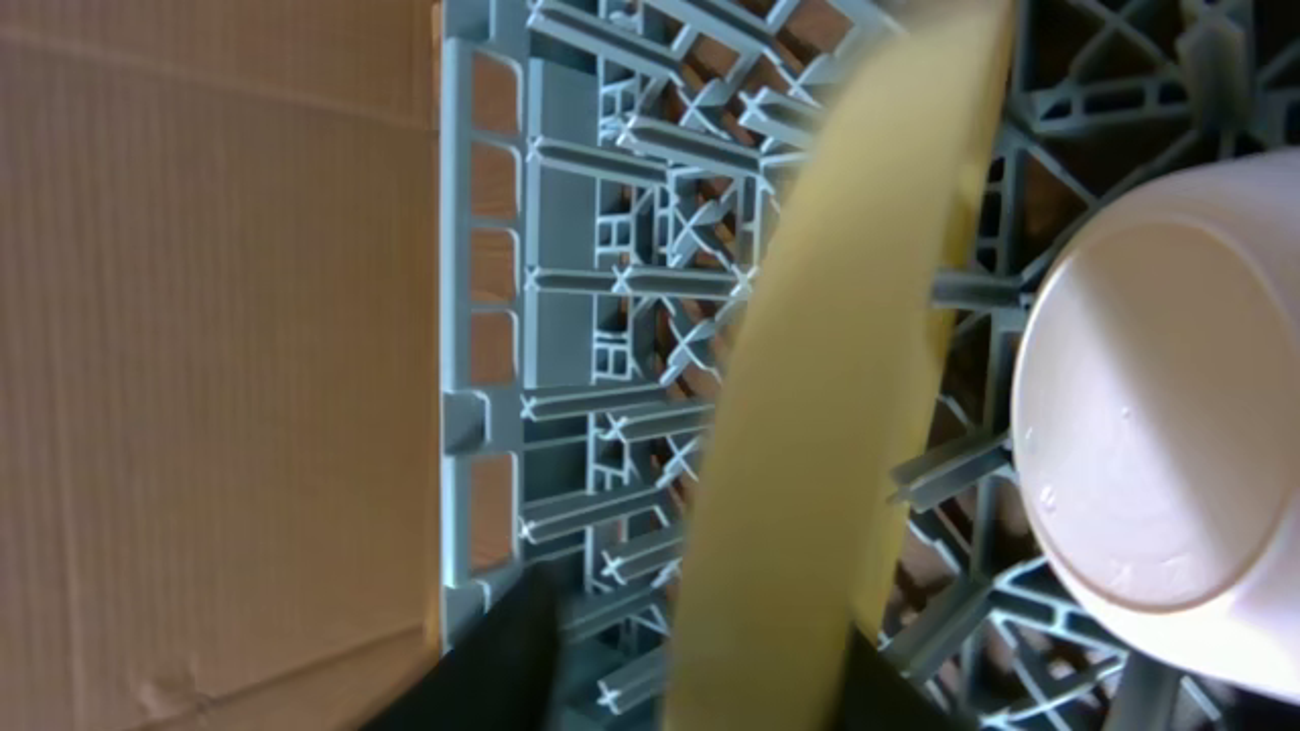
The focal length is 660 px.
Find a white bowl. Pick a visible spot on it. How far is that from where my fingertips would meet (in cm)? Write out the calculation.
Where the fingertips would meet: pixel (648, 599), depth ≈ 9.5 cm
White bowl: pixel (1166, 407), depth ≈ 12.7 cm
Ahead = object depth − fingertip depth = 12.7 − 9.5 = 3.2 cm
Right of the fingertips ≈ 10.0 cm
Down from the fingertips ≈ -2.6 cm
Total distance = √(ahead² + right² + down²) = √(3.2² + 10.0² + (-2.6)²) = 10.8 cm
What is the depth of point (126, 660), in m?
0.38
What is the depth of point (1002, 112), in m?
0.22
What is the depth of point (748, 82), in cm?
29.1
